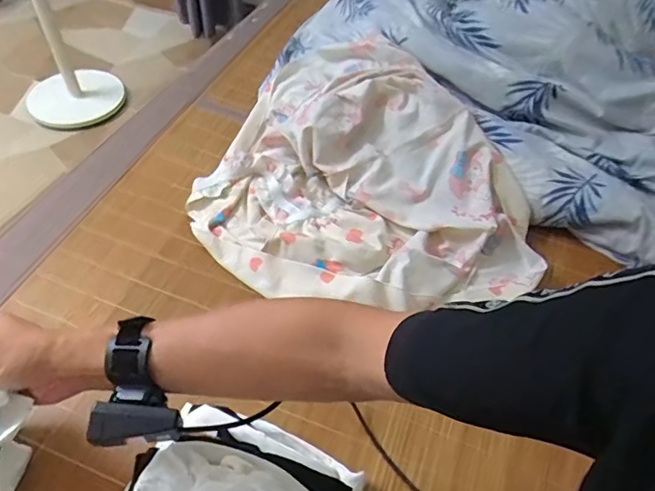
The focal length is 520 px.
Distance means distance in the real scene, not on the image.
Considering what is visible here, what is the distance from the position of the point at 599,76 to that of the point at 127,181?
0.800 m

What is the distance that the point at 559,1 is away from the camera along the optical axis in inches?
37.08

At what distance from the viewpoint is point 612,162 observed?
86.1 centimetres

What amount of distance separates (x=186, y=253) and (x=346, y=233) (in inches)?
9.83

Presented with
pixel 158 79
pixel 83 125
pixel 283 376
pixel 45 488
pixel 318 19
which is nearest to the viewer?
pixel 283 376

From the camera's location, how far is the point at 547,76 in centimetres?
89.8

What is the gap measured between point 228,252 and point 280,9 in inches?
28.50

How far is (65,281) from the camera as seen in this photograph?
0.755 metres

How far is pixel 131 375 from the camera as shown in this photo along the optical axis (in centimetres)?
41.7

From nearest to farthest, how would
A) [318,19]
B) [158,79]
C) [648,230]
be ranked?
1. [648,230]
2. [318,19]
3. [158,79]

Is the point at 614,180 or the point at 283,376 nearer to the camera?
the point at 283,376

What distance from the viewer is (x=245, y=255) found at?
0.779m

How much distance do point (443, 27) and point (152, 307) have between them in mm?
705

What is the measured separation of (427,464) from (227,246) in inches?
16.19

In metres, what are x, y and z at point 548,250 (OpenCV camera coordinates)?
(0.359, 0.009, 0.842)

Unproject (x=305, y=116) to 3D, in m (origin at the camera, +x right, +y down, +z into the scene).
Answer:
(-0.039, -0.230, 0.924)

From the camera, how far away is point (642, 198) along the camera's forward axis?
81.8 centimetres

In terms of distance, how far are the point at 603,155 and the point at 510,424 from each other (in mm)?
696

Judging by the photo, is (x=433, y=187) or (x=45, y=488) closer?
(x=45, y=488)

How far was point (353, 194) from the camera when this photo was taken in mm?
865

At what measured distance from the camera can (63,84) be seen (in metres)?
1.636

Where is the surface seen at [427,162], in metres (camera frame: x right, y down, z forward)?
(0.167, -0.137, 0.862)

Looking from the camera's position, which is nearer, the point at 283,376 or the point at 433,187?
the point at 283,376
